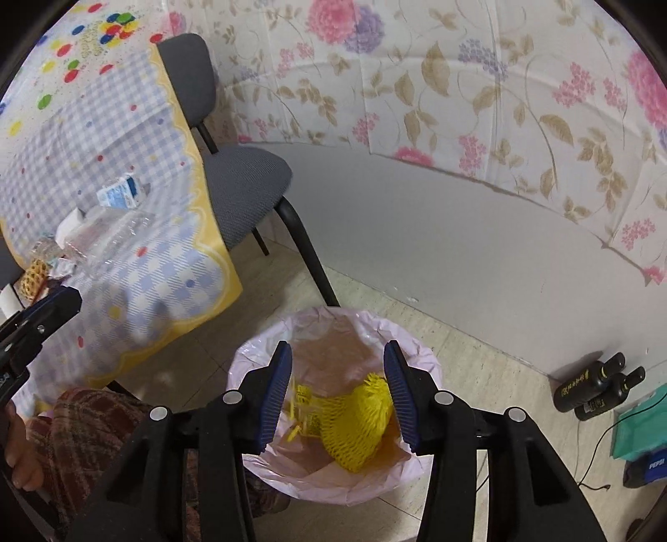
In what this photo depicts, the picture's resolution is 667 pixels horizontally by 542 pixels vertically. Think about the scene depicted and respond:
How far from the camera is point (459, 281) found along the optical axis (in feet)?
1.638

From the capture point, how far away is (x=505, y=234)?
0.358 m

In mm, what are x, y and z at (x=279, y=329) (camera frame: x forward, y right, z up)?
(365, -82, -66)

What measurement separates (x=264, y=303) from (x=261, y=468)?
1.850 feet

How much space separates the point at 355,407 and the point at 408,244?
1.122ft

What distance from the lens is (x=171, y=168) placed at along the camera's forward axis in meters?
0.421

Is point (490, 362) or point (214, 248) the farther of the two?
point (490, 362)

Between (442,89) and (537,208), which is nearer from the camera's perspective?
(442,89)

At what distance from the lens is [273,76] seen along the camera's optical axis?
1.322 feet

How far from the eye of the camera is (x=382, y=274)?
66.4 cm

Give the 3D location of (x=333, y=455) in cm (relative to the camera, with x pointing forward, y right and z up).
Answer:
(36.2, -0.4, -28.4)

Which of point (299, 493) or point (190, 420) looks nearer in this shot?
point (190, 420)

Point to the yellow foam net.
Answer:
(354, 421)

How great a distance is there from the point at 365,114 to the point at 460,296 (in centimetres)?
42.1

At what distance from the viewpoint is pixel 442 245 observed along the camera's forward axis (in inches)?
18.44

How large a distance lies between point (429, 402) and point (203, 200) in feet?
1.006

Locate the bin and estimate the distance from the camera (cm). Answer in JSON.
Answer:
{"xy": [334, 417], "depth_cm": 42.5}

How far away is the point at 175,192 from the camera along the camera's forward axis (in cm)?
33.7

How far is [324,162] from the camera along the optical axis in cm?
51.5
